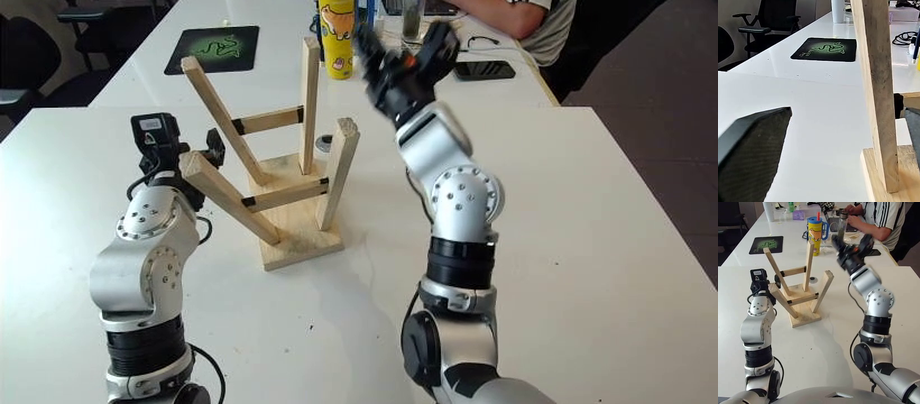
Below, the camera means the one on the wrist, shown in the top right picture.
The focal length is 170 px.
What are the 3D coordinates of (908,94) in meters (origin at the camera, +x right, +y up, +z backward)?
(0.079, 0.006, -0.141)

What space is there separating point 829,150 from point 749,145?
23.8cm

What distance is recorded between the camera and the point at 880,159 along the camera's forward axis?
0.518 feet

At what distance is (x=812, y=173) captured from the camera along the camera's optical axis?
26.0cm

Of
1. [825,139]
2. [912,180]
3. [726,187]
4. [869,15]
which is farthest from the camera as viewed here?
[825,139]

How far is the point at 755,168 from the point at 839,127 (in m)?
0.271

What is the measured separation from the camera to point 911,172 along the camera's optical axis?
0.199 metres

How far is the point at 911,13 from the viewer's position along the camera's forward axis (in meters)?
1.093

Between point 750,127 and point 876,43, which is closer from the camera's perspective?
point 750,127

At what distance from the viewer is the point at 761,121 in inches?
2.94

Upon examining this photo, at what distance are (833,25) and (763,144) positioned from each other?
1123 mm

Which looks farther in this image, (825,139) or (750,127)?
(825,139)

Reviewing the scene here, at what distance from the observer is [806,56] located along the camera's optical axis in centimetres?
67.2

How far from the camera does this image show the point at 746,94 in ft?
1.526

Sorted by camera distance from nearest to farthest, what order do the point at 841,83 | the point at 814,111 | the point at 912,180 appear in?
the point at 912,180, the point at 814,111, the point at 841,83

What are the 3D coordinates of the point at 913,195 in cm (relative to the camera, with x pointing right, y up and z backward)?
(10.5, -10.6, -17.5)

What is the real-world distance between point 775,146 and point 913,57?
22.57 inches

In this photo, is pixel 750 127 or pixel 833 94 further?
pixel 833 94

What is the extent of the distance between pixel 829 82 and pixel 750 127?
430 mm

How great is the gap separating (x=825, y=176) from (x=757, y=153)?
0.206 m

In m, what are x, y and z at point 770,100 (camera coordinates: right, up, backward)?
(-0.116, 0.001, -0.435)

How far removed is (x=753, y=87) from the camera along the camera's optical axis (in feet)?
1.619

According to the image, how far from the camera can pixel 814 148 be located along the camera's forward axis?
0.297 m
